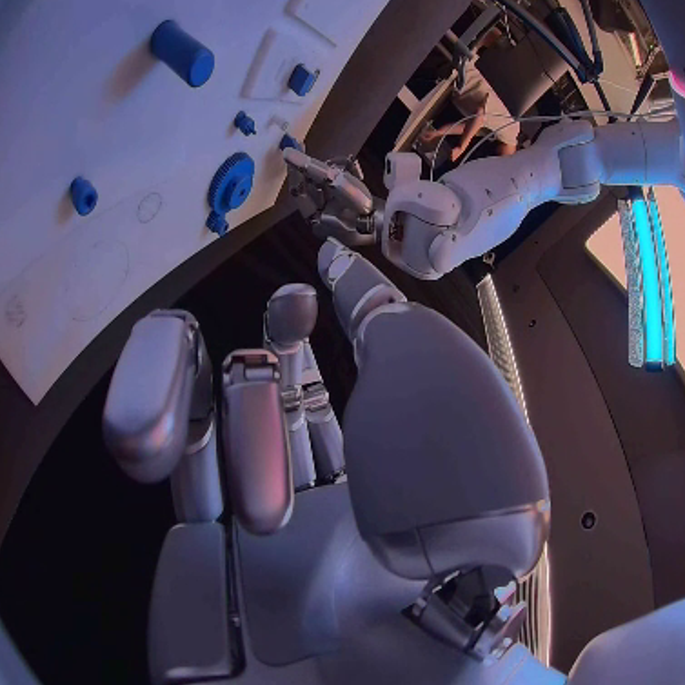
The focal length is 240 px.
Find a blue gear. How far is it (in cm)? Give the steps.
Position in the image: (231, 184)
Endpoints: (207, 221), (249, 157)
Size in the image = √((249 − 207)² + (221 − 157)²) = 77 px
Physical size ≈ 7.4 cm
Depth = focal length × physical size / size in the image = 240 × 7.4 / 77 = 23.1 cm
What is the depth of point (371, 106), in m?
0.460
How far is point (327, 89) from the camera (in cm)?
26.3
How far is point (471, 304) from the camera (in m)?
2.328
